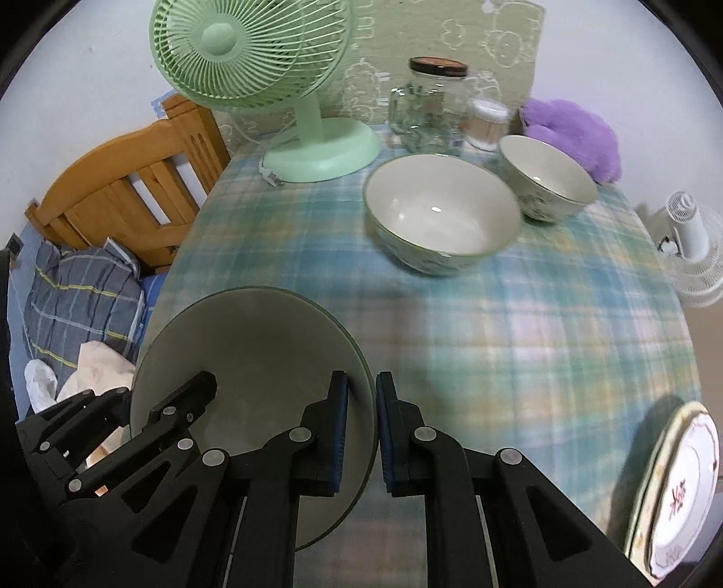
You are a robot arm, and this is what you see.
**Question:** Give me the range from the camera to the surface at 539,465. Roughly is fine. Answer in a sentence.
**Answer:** It's about 15cm away.

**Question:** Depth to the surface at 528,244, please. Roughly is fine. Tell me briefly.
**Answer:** Somewhere near 25cm.

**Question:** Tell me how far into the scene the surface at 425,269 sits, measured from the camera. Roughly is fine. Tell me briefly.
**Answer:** Close to 20cm.

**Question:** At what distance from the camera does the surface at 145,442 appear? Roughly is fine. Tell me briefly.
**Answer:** Around 8cm.

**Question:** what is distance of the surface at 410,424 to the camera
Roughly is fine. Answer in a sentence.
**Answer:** It's 8cm away.

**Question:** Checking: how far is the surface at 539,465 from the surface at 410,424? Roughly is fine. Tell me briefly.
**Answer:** Just about 16cm.

